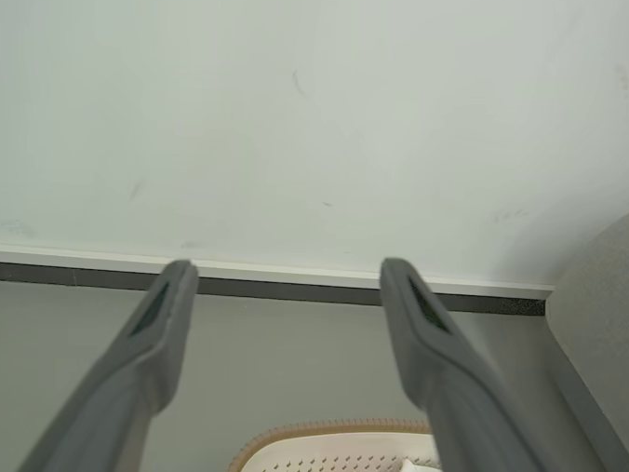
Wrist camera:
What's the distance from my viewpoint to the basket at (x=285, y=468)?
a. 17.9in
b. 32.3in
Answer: a
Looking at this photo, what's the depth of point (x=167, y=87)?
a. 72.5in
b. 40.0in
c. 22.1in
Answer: c
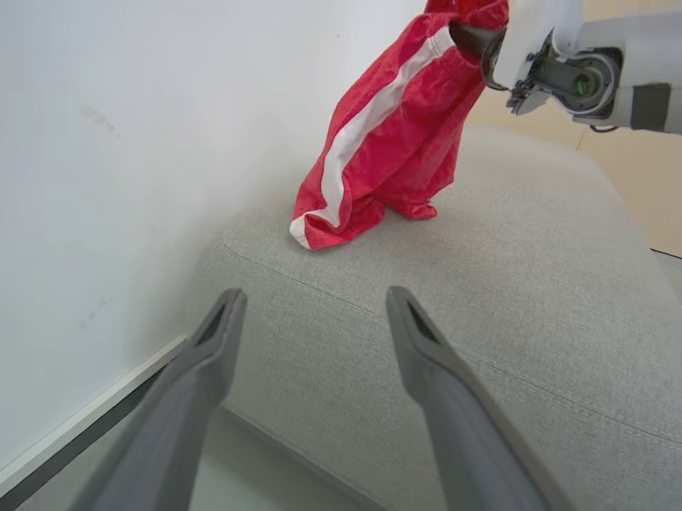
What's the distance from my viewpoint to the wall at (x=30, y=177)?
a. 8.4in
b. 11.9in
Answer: b
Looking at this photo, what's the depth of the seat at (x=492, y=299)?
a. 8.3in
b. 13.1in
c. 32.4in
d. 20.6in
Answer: b
